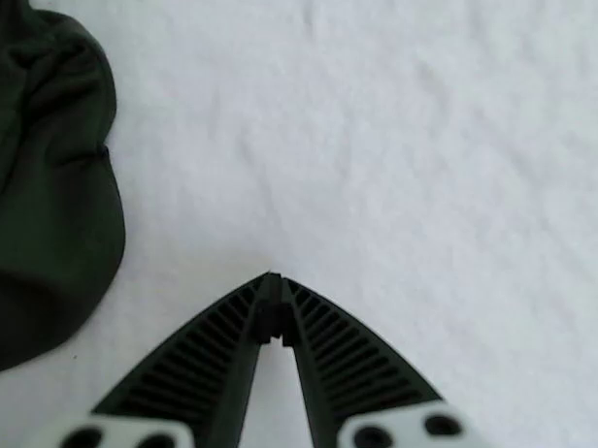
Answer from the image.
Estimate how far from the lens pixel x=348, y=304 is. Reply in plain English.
Somewhere near 133 millimetres.

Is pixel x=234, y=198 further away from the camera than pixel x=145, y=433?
Yes

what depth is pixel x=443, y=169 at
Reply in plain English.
Roughly 129 millimetres from the viewpoint.

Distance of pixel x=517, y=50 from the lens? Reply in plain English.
I'd say 127 millimetres.

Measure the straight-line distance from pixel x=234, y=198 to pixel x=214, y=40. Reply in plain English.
About 49 millimetres apart.

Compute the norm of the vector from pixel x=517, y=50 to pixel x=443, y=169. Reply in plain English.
Around 40 millimetres, point to point.

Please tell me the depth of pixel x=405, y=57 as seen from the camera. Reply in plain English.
Approximately 130 millimetres.

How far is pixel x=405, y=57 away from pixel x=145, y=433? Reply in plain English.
My estimate is 116 millimetres.

